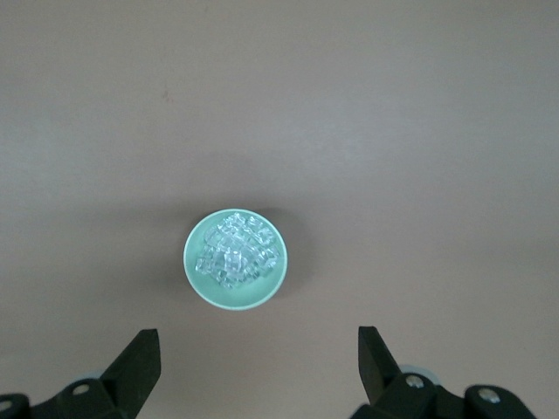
The true width of the bowl is 13.5 cm.
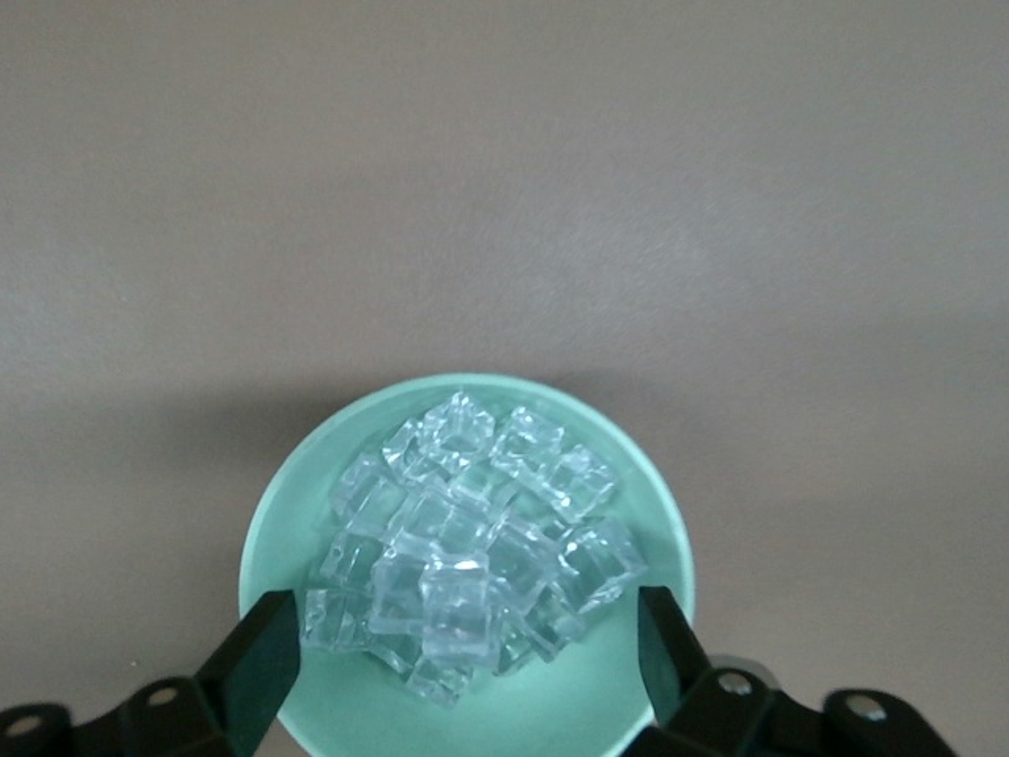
The true width of the ice @ (601, 560) is 2.8 cm.
